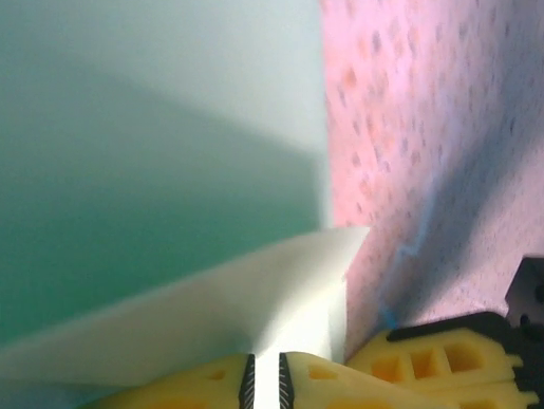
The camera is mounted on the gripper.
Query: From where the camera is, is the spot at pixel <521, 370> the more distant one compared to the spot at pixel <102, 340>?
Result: yes
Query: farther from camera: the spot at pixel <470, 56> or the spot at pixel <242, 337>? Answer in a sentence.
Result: Between the spot at pixel <470, 56> and the spot at pixel <242, 337>, the one lying at greater depth is the spot at pixel <470, 56>.
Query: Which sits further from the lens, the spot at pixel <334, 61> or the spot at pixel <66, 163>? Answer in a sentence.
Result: Between the spot at pixel <66, 163> and the spot at pixel <334, 61>, the one lying at greater depth is the spot at pixel <334, 61>.
